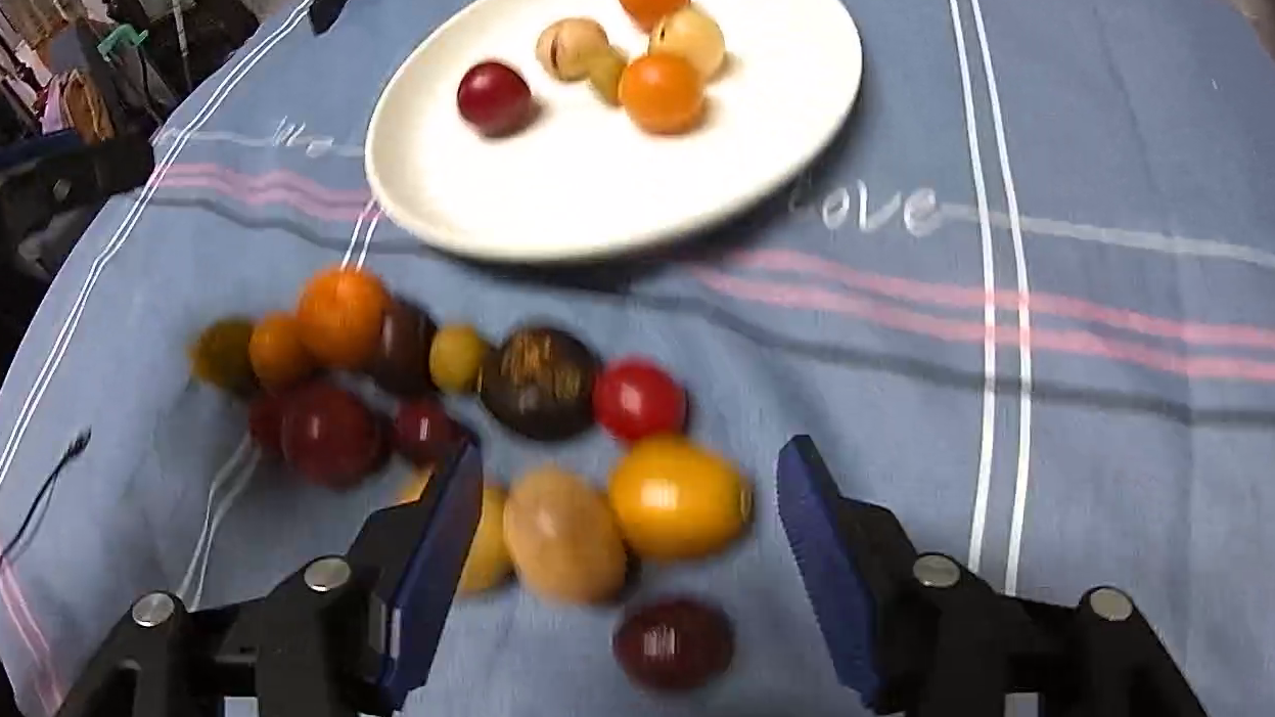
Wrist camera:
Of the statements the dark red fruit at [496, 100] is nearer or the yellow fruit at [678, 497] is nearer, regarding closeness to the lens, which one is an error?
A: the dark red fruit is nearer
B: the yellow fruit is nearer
A
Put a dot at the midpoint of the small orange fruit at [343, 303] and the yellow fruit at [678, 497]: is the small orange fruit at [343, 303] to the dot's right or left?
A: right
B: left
B
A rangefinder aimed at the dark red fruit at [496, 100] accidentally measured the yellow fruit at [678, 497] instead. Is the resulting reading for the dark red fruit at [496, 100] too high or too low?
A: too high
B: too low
B
